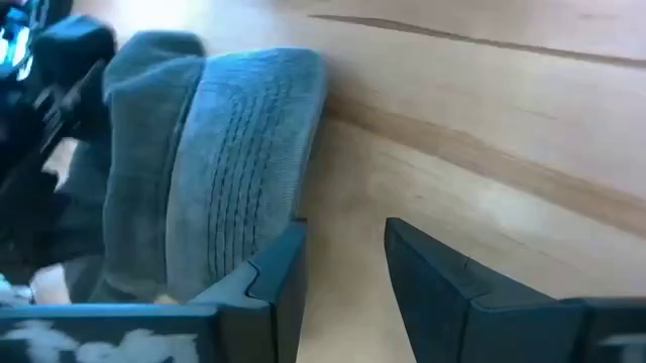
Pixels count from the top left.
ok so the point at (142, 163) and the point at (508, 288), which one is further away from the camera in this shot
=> the point at (142, 163)
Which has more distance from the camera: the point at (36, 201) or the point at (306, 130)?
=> the point at (36, 201)
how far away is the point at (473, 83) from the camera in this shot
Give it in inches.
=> approximately 4.5 inches
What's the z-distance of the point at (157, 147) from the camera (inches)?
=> approximately 5.9 inches
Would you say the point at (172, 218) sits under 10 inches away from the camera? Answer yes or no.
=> yes
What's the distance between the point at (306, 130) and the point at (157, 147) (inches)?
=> approximately 2.9 inches
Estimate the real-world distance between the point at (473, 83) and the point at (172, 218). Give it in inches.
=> approximately 5.3 inches
